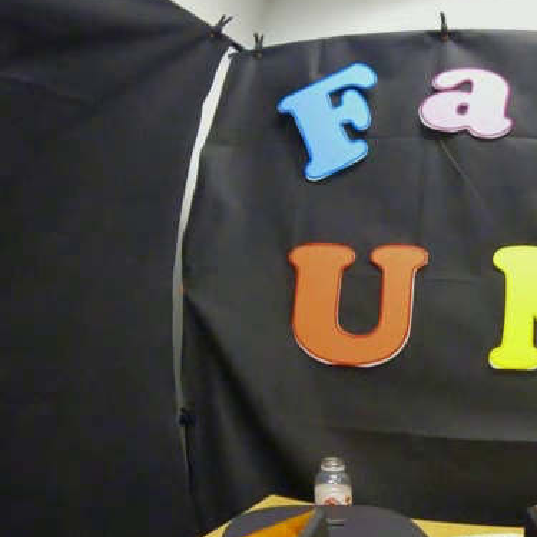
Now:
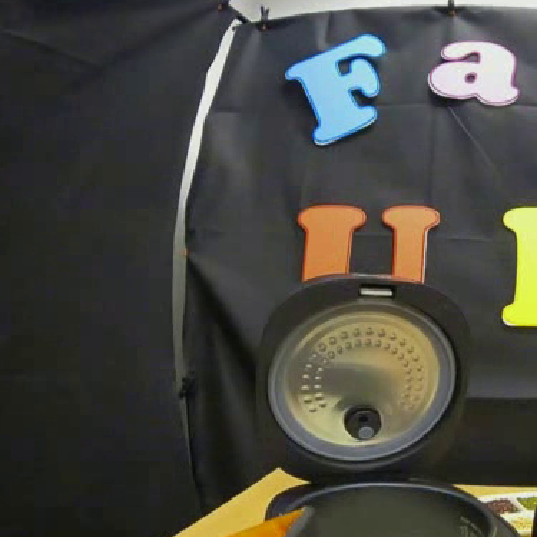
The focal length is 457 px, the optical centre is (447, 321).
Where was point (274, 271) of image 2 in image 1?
[266, 309]
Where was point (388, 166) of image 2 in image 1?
[378, 203]
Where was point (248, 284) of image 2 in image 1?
[241, 321]
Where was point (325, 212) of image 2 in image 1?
[316, 251]
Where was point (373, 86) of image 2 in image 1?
[363, 119]
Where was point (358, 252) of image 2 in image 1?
[348, 292]
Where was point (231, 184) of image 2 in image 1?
[225, 220]
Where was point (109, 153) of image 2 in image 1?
[104, 192]
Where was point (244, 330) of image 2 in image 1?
[238, 365]
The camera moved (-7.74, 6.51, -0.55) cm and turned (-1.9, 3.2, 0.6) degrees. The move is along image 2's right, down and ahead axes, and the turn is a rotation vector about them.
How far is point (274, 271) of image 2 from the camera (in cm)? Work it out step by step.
In image 1: (266, 309)
Lens distortion: too large to triangulate
Depth by eye ≈ 93.7 cm
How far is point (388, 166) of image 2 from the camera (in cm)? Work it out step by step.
In image 1: (378, 203)
Lens distortion: too large to triangulate
Depth by eye ≈ 95.0 cm
